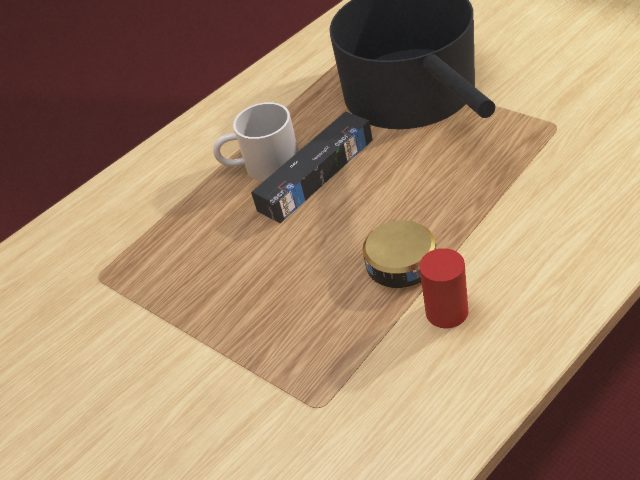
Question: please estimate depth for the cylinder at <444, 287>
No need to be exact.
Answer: 88 cm

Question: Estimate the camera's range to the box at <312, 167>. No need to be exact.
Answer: 110 cm

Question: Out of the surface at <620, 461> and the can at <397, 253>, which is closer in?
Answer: the can at <397, 253>

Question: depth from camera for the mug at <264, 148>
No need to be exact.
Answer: 111 cm

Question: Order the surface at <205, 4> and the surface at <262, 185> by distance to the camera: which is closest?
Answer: the surface at <262, 185>

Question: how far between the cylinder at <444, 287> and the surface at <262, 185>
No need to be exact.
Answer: 32 cm

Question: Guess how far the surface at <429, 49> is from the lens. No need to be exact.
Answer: 130 cm

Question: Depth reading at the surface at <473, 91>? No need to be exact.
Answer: 99 cm

